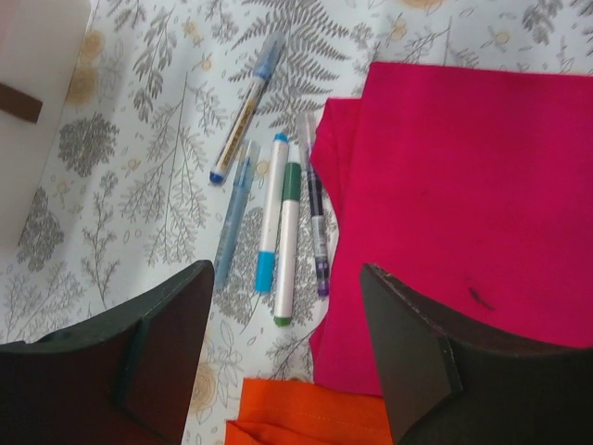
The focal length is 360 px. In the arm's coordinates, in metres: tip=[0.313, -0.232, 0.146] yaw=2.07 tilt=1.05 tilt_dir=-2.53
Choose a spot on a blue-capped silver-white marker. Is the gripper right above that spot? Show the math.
Blue-capped silver-white marker: at (272, 46)
Where the gripper would land: (318, 276)
Error right in the picture ≈ -0.035 m
Error up in the picture ≈ 0.188 m
Picture right, in the arm's axes = (cos(yaw), sin(yaw)) = (cos(2.07), sin(2.07)) = (-0.479, 0.878)
Picture up, in the arm's axes = (-sin(yaw), cos(yaw)) = (-0.878, -0.479)
Move = error right · picture right + error up · picture up = -0.035 · (-0.479, 0.878) + 0.188 · (-0.878, -0.479) = (-0.148, -0.121) m
Target = tip + move = (0.313, -0.232) + (-0.148, -0.121) = (0.165, -0.353) m
Distance to move = √((-0.148)² + (-0.121)²) = 0.191 m
Lined up (within 0.02 m)? 0.191 ≥ 0.02, so no
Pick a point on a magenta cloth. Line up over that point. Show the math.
Magenta cloth: at (456, 171)
Where the gripper would land: (318, 276)
Error right in the picture ≈ 0.096 m
Error up in the picture ≈ 0.070 m
Picture right, in the arm's axes = (cos(yaw), sin(yaw)) = (cos(2.07), sin(2.07)) = (-0.479, 0.878)
Picture up, in the arm's axes = (-sin(yaw), cos(yaw)) = (-0.878, -0.479)
Move = error right · picture right + error up · picture up = 0.096 · (-0.479, 0.878) + 0.070 · (-0.878, -0.479) = (-0.107, 0.051) m
Target = tip + move = (0.313, -0.232) + (-0.107, 0.051) = (0.206, -0.181) m
Distance to move = √((-0.107)² + 0.051²) = 0.119 m
Already lined up (within 0.02 m)? 0.119 ≥ 0.02, so no
